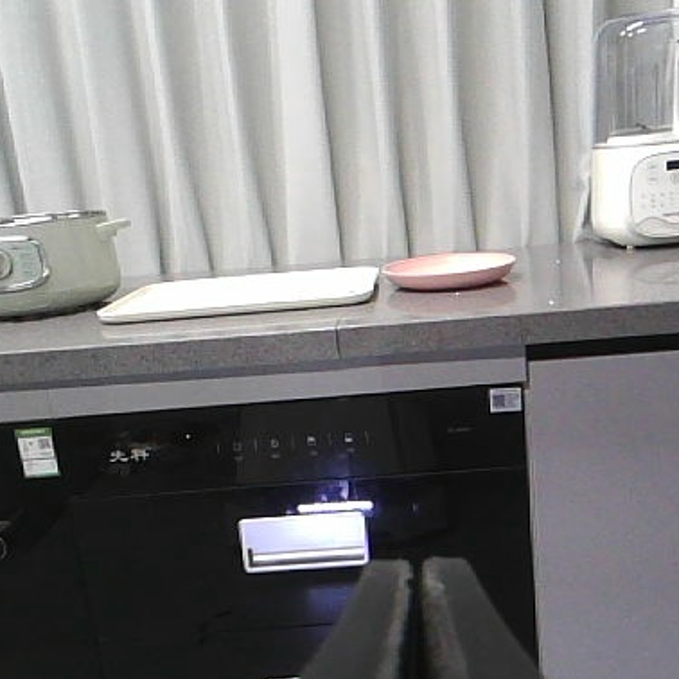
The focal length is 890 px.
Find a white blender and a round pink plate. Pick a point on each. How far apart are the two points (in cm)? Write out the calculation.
White blender: pixel (656, 166), depth ≈ 143.3 cm
Round pink plate: pixel (480, 273), depth ≈ 124.6 cm
Difference in the image plane ≈ 35.6 cm
Depth difference = 143.3 − 124.6 = 18.7 cm
Total distance = √(difference in the image plane² + depth difference²) = √(35.6² + 18.7²) = 40.2 cm
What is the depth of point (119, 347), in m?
1.085
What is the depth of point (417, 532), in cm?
117.1
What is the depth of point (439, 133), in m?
1.631
